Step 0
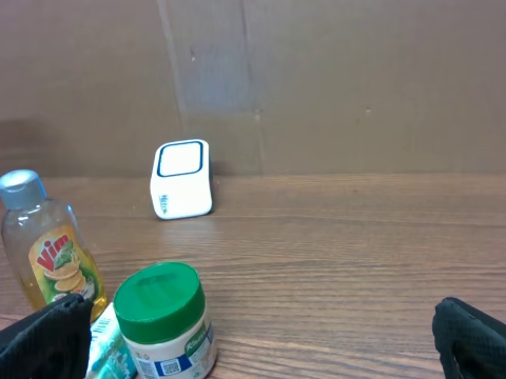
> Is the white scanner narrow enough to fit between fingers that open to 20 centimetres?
Yes
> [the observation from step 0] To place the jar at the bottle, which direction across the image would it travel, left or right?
Left
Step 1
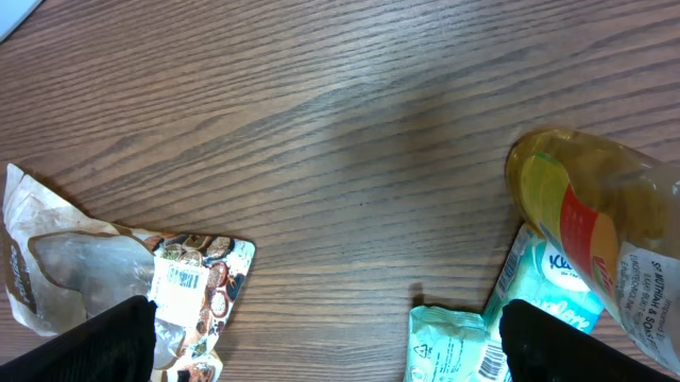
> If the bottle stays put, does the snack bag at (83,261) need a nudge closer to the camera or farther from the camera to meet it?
Closer
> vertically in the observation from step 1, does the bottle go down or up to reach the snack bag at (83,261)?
Down
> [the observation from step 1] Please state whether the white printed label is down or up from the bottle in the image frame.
Down
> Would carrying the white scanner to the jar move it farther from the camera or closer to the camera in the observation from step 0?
Closer
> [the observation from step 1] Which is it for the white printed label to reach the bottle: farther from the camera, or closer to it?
Closer
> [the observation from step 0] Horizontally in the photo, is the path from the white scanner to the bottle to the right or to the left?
Left
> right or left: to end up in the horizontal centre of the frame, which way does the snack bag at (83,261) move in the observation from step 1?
Right
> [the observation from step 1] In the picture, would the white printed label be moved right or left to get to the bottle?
Right
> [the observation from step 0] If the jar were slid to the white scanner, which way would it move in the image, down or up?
Up
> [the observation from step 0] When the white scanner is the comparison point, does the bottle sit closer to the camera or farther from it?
Closer
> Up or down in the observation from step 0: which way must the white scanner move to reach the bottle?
Down
